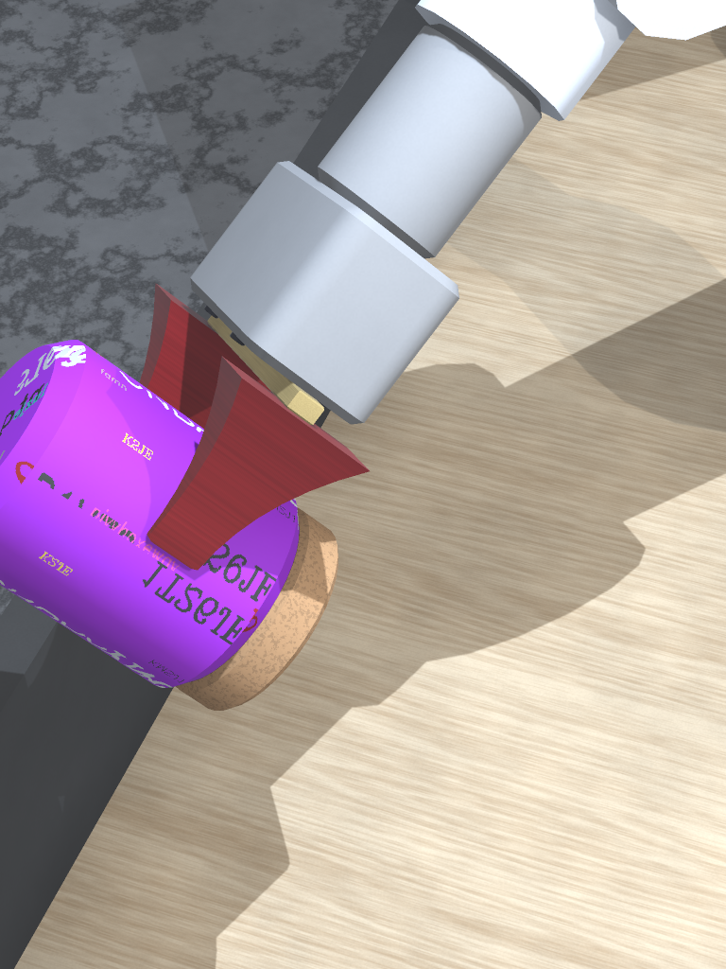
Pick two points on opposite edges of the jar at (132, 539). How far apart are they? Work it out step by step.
True span ≈ 6.3 cm
Edges: (69, 629), (196, 450)
Apparent span = √((196 − 69)² + (629 − 450)²) = 219 px
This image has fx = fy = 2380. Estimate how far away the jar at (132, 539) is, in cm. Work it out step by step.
Distance = focal length × true span / apparent span = 2380 × 6.3 / 219 = 68.5 cm
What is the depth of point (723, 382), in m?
1.072
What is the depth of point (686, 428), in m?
1.053
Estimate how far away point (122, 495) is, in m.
0.647
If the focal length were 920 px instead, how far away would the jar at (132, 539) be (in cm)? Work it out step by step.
Distance = focal length × true span / apparent span = 920 × 6.3 / 219 = 26.5 cm
